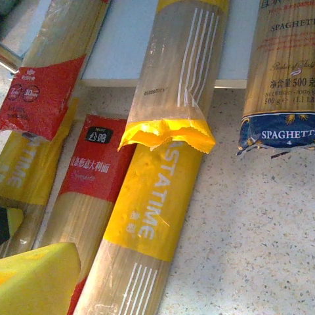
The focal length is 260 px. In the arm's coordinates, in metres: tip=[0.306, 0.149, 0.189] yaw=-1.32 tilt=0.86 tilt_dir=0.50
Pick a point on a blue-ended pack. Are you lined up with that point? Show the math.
Blue-ended pack: at (293, 85)
Spot straight below the gripper: (248, 257)
Error right in the image ≈ 0.053 m
Error up in the image ≈ 0.123 m
Image right, in the arm's axes = (cos(yaw), sin(yaw)) = (cos(-1.32), sin(-1.32)) = (0.248, -0.969)
Image up, in the arm's axes = (-sin(yaw), cos(yaw)) = (0.969, 0.248)
Move = error right * image right + error up * image up = 0.053 * (0.248, -0.969) + 0.123 * (0.969, 0.248) = (0.132, -0.021) m
New position = tip + move = (0.306, 0.149) + (0.132, -0.021) = (0.438, 0.128) m
Length of the move = sqrt(0.132^2 + (-0.021)^2) = 0.134 m
Lined up (within 0.02 m)? 0.134 >= 0.02, so no
